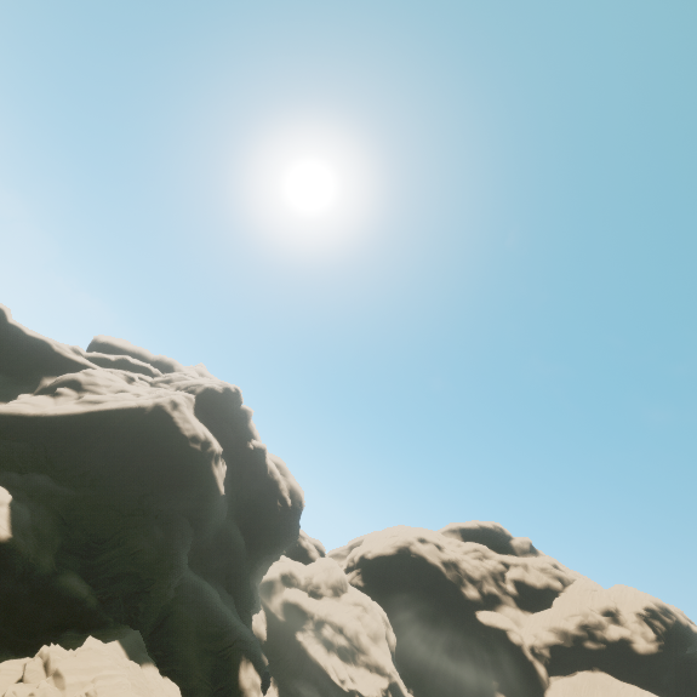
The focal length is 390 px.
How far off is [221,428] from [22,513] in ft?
94.4

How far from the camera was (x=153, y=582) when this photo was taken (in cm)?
3406

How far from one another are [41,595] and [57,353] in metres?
30.7

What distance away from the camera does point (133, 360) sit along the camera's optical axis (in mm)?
58408

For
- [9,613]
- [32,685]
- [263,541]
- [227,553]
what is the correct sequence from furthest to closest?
[263,541], [227,553], [9,613], [32,685]

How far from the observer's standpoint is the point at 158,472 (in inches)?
1542

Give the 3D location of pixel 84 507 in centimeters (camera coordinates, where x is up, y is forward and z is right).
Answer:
(-1450, 3428, -2402)

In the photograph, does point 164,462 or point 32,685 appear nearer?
point 32,685

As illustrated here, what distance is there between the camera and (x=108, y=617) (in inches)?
1177

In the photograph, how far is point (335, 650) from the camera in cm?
7073

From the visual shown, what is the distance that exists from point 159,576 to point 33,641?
10410mm

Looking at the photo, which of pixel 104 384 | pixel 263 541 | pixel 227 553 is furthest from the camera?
pixel 263 541

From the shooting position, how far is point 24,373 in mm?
45022

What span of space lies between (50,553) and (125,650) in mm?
9890

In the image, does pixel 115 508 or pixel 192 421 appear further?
pixel 192 421

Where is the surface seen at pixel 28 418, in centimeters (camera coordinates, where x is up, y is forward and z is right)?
(-661, 3483, -2964)

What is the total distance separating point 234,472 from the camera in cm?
5799

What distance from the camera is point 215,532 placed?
48.2m

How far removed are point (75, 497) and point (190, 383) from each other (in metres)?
23.4

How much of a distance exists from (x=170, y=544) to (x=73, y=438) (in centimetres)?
1418

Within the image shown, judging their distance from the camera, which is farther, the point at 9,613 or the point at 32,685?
the point at 9,613

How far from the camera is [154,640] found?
34095 millimetres

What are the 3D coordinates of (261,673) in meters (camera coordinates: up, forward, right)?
(-35.43, 41.65, -9.60)
